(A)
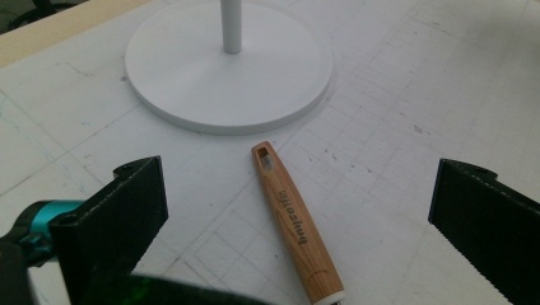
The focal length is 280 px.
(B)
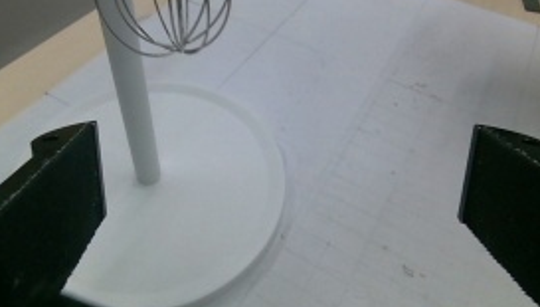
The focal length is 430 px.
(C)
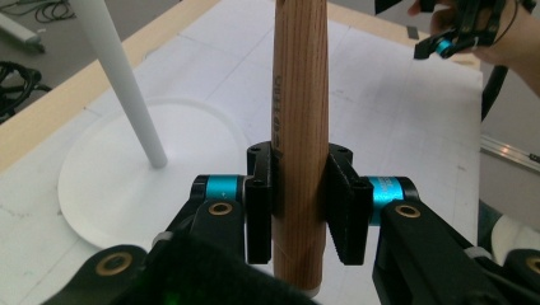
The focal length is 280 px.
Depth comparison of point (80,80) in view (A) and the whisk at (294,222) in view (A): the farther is point (80,80) in view (A).
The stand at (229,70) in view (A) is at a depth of 26.6 centimeters.
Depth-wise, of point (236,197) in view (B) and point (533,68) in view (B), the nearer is point (236,197) in view (B).
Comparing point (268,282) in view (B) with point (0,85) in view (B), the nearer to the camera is point (268,282) in view (B).
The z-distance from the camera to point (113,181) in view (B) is 31.7 centimeters.
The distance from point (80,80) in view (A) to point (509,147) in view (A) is 40.6 centimeters.
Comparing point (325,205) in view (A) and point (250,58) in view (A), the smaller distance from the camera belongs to point (325,205) in view (A).
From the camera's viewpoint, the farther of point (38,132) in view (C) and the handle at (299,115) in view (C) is point (38,132) in view (C).
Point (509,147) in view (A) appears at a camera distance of 25.3 centimeters.
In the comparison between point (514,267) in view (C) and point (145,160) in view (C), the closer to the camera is point (514,267) in view (C).
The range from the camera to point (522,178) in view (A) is 23.6 centimeters.
